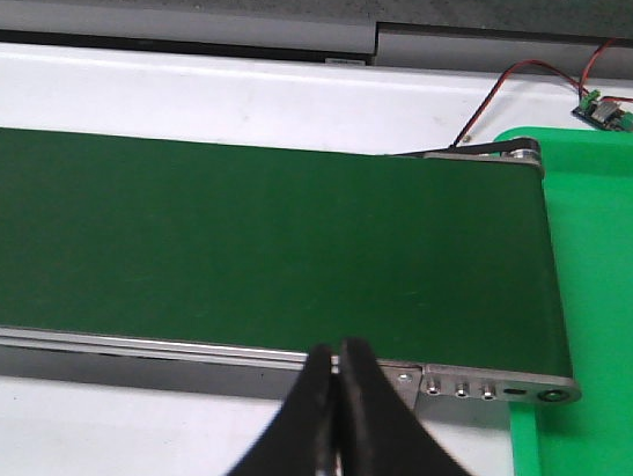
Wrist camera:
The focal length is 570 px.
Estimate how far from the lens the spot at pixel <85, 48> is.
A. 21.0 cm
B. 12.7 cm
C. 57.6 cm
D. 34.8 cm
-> C
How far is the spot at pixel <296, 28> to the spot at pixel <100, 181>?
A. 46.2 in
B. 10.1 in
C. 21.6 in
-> B
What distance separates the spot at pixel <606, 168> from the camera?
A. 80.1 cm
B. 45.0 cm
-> B
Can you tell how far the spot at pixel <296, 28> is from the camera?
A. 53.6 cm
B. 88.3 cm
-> A
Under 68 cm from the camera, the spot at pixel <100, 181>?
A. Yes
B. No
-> A
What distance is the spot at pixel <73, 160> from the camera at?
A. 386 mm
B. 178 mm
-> A
